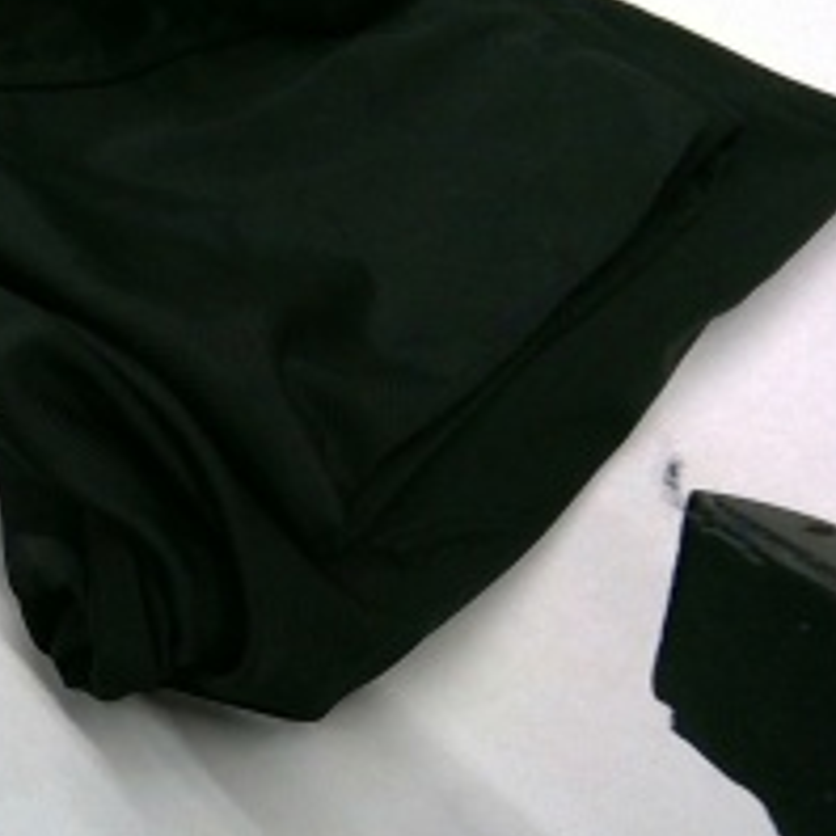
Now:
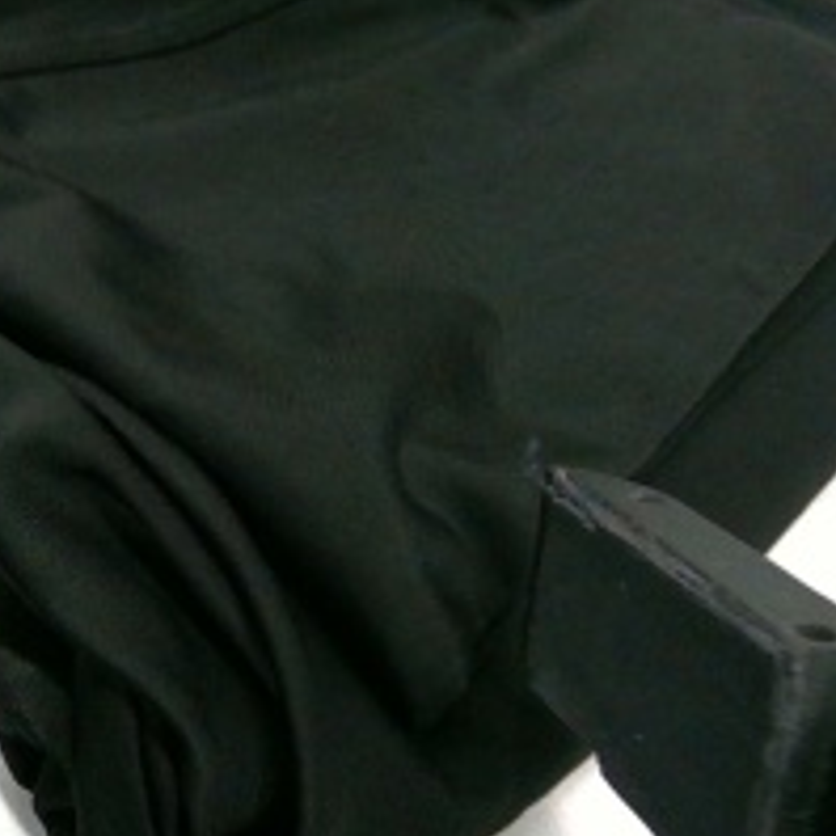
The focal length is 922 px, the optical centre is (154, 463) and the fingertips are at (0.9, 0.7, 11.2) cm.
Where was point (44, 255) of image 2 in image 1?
[12, 218]
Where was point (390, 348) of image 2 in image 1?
[283, 298]
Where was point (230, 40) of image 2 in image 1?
[152, 76]
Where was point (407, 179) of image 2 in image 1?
[297, 176]
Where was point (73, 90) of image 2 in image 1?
[25, 105]
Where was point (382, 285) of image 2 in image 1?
[276, 255]
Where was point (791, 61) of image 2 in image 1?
[609, 86]
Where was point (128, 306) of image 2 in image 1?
[83, 253]
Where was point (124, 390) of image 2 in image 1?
[90, 317]
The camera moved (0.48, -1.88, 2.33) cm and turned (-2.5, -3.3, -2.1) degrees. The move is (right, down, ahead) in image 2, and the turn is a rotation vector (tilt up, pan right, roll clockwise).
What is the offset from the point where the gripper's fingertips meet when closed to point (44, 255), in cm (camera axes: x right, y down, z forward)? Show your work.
Match in image 1: (12, 218)
Lens distortion: small
Corrected for the turn = (12, 218) rotated by (2.5, 3.3, 2.1) degrees = (74, 172)
Shift in y = 172 - 255 = -83 px
Pixels from centre = 172 - 463 = -291 px
Depth = (focal length * move down - pixels from centre * move ahead) / shift = (922 * (-1.88) - (-291) * 2.33) / (-83) = (-1733.36 - (-678.03)) / (-83) = -1055.33 / (-83) = 12.7 cm
Right of the camera = (x - centre x) * depth / focal length = (44 - 154) * 12.7 / 922 = -1.5 cm
Down from the camera = (y - centre y) * depth / focal length = (255 - 463) * 12.7 / 922 = -2.9 cm
Offset = (right, down, depth) - fingertips = (-1.5, -2.9, 12.7) - (0.9, 0.7, 11.2) = (-2.4, -3.6, 1.5) cm
Is that point where the fingertips would close? no
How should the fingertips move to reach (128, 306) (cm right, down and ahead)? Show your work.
Match in image 1: (83, 253)
Lens distortion: small
Corrected for the turn = (83, 253) rotated by (2.5, 3.3, 2.1) degrees = (144, 209)
Shift in y = 209 - 306 = -97 px
Pixels from centre = 209 - 463 = -254 px
Depth = (focal length * move down - pixels from centre * move ahead) / shift = (922 * (-1.88) - (-254) * 2.33) / (-97) = (-1733.36 - (-591.82)) / (-97) = -1141.54 / (-97) = 11.8 cm
Right of the camera = (x - centre x) * depth / focal length = (128 - 154) * 11.8 / 922 = -0.3 cm
Down from the camera = (y - centre y) * depth / focal length = (306 - 463) * 11.8 / 922 = -2.0 cm
Offset = (right, down, depth) - fingertips = (-0.3, -2.0, 11.8) - (0.9, 0.7, 11.2) = (-1.2, -2.7, 0.6) cm
Is that point where the fingertips would close? no
